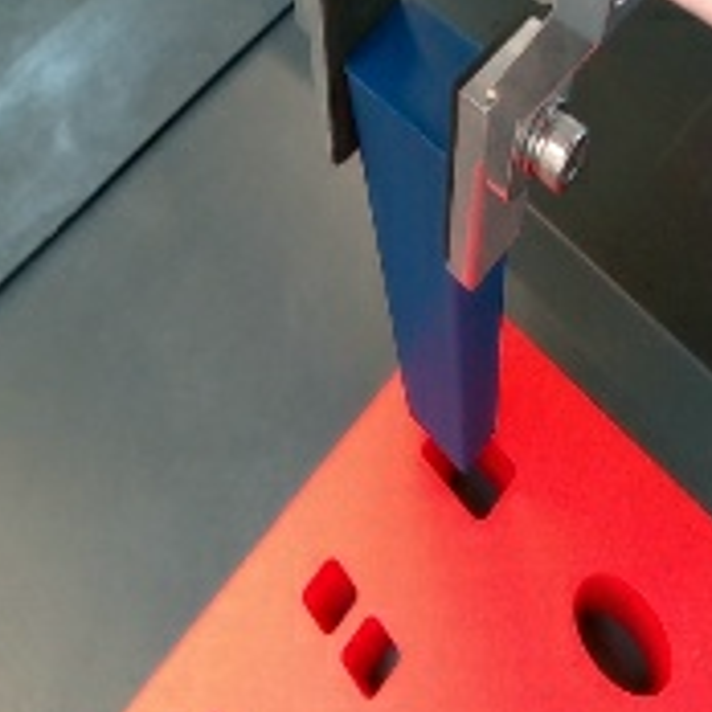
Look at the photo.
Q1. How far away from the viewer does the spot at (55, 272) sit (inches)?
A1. Looks like 16.8 inches.

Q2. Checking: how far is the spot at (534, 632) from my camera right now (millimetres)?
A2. Approximately 237 millimetres.

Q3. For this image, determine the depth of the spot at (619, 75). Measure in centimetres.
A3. Around 27.9 centimetres.

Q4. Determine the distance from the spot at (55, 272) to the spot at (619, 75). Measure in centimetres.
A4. Roughly 35.5 centimetres in a straight line.

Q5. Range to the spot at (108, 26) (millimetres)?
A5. The spot at (108, 26) sits about 436 millimetres away.

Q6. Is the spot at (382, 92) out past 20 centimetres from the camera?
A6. No.

